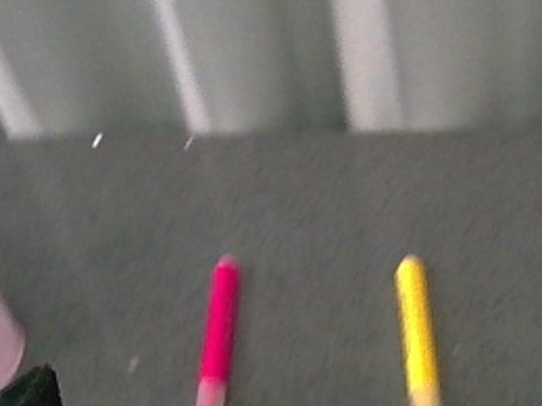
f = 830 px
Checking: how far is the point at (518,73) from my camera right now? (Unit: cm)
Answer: 62.8 centimetres.
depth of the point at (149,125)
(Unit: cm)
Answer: 75.2 centimetres.
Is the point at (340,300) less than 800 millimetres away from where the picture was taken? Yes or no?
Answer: Yes.
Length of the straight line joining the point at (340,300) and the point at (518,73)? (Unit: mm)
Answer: 248 millimetres.
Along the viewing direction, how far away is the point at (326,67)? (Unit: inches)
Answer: 25.7 inches.
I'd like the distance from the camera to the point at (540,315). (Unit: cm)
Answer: 47.0 centimetres.
